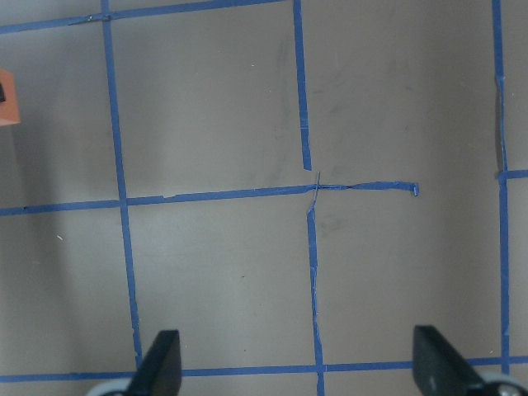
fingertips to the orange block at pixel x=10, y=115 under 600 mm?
Yes
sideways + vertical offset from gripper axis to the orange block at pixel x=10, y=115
268 mm left and 117 mm up
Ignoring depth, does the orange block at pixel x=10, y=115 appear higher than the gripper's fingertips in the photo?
Yes
